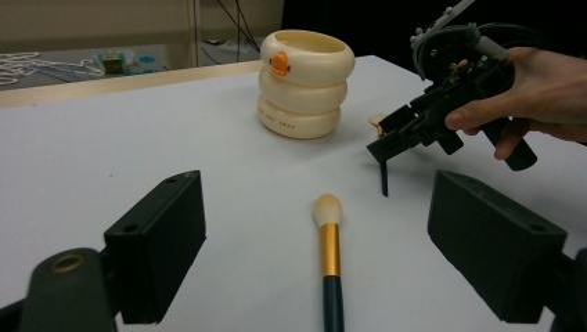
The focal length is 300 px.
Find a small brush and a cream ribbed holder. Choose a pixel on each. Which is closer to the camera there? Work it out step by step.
Small brush: pixel (327, 206), depth ≈ 24.9 cm
Cream ribbed holder: pixel (306, 58), depth ≈ 28.9 cm
Compare the depths: 24.9 < 28.9
Closer to the camera: small brush
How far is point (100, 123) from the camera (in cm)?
32.0
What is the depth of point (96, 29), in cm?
131.7
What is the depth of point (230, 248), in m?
0.22
